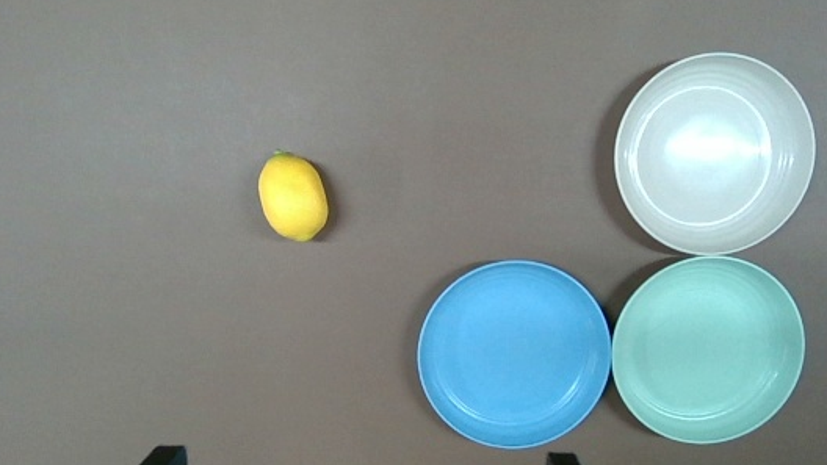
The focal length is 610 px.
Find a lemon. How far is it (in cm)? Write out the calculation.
Pixel: (292, 190)
Opposite edges: (279, 150), (305, 240)
Span in the image = sqrt((305 - 279)^2 + (240 - 150)^2) = 94 px
Actual span ≈ 9.2 cm
Distance from the camera = focal length * actual span / span in the image = 610 * 9.2 / 94 = 59.7 cm
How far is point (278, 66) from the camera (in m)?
0.617
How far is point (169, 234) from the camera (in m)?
0.638
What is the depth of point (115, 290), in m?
0.645
